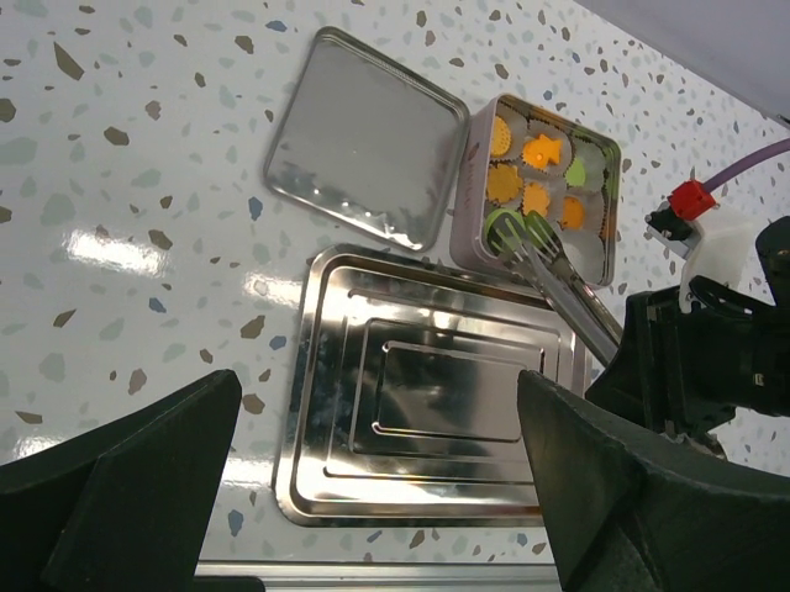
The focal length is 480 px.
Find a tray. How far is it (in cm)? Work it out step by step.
Position in the image: (404, 428)
Edge pixels: (415, 524), (456, 271)
Apparent size = sqrt((456 - 415)^2 + (524 - 271)^2) = 256 px
True size ≈ 25.4 cm
Distance from the camera = focal length * true size / apparent size = 480 * 25.4 / 256 = 47.6 cm
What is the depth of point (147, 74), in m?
0.410
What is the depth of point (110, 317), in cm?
38.1
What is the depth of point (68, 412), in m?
0.363
